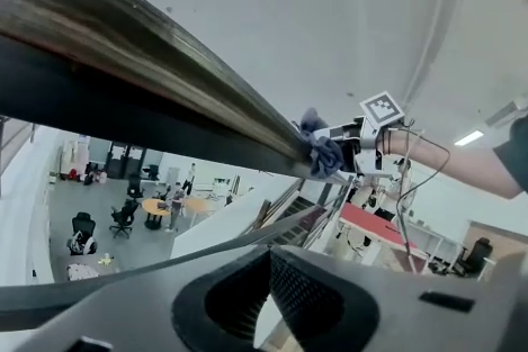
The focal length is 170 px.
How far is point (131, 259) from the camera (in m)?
3.381
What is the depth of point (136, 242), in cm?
406.0
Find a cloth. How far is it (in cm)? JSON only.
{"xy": [325, 154], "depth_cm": 36.1}
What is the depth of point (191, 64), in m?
0.121
